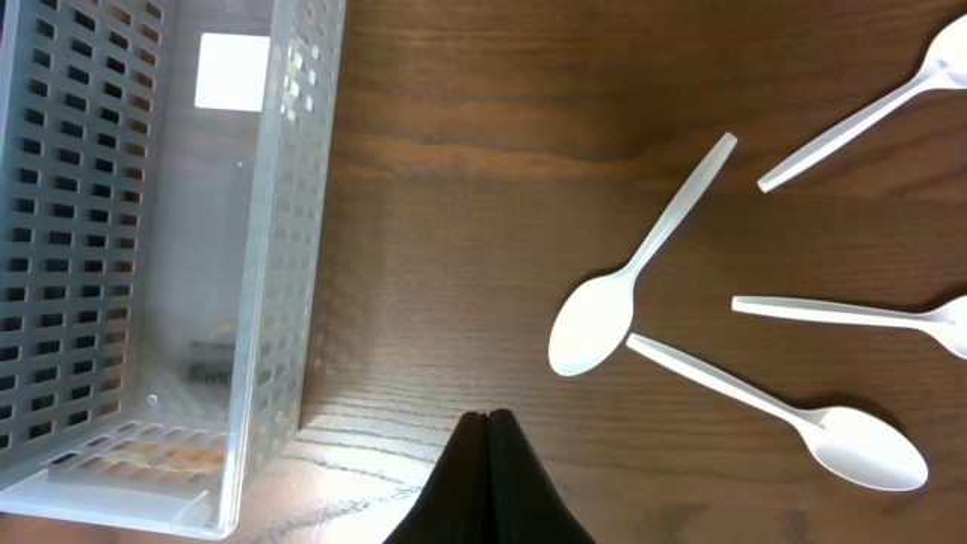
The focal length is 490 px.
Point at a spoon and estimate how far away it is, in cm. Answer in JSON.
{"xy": [857, 446], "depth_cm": 27.2}
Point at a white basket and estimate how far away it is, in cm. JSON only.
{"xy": [162, 191], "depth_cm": 29.0}
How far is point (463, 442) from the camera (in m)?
0.077
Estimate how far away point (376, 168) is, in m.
0.289
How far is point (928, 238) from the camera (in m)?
0.273
